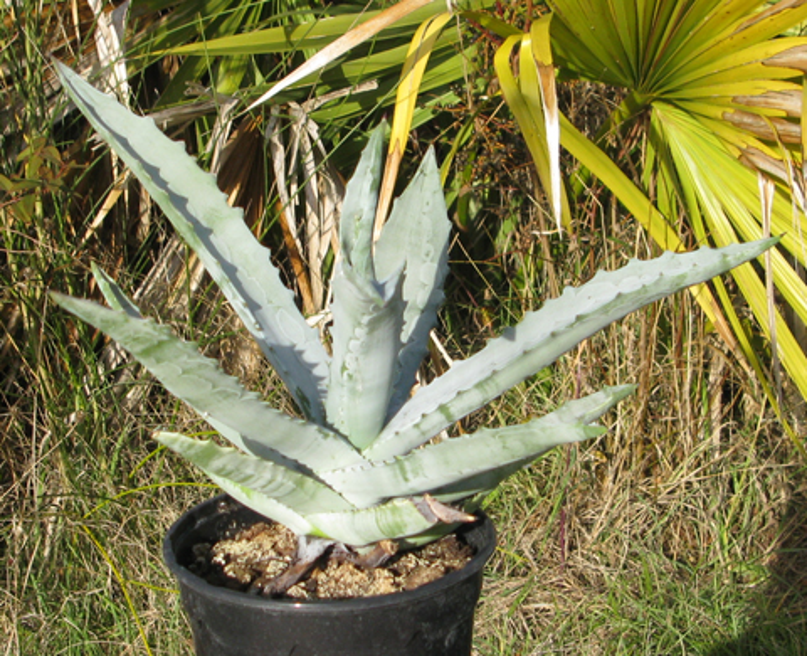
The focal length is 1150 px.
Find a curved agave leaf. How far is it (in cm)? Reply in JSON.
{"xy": [550, 338], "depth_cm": 88.6}
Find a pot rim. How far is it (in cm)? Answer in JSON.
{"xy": [318, 603], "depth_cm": 90.1}
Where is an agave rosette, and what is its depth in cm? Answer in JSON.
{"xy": [367, 359], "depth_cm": 91.0}
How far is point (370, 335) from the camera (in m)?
0.885
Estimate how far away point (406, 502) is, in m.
0.899
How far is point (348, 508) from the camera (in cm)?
94.0
